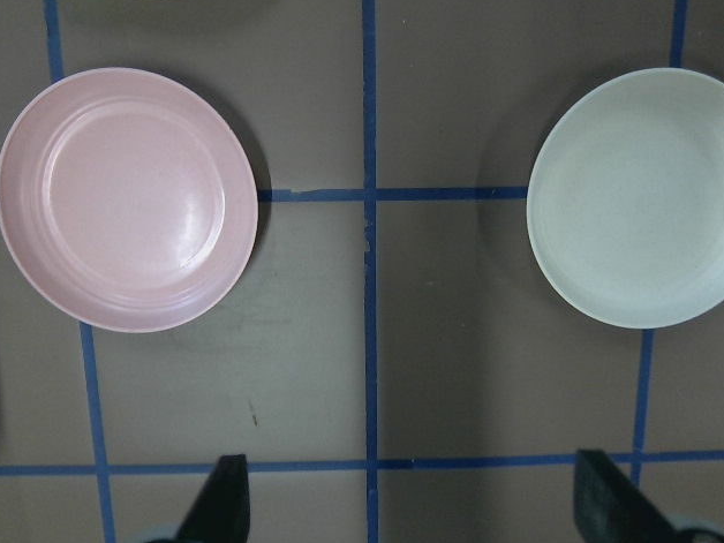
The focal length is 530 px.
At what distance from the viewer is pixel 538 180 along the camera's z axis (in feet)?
1.387

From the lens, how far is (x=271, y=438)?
48.1 cm

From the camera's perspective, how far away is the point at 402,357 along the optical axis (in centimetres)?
46.8

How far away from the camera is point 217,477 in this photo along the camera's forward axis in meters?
0.133

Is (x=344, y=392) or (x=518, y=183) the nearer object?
(x=518, y=183)

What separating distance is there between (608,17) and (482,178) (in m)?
0.155

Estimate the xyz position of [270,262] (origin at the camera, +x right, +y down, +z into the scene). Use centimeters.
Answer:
(-7.7, -0.8, 45.0)

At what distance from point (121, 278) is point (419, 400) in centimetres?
27.5

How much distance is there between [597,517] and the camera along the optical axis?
5.18 inches

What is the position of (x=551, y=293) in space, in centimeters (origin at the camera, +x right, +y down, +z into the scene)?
(16.3, 1.9, 45.8)

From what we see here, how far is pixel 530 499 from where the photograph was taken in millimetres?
496

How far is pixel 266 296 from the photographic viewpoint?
45.6cm

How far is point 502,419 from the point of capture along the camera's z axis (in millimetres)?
480

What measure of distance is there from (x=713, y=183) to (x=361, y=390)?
0.339m

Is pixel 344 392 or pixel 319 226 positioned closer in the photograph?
pixel 319 226

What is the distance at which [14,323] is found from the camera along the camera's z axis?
0.458 metres

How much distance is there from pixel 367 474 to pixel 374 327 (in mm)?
140

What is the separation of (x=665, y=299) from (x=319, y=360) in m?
0.298

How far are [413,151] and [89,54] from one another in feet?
0.865

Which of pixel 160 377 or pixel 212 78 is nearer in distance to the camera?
pixel 212 78

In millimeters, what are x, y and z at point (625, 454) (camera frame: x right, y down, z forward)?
(242, 168, 488)
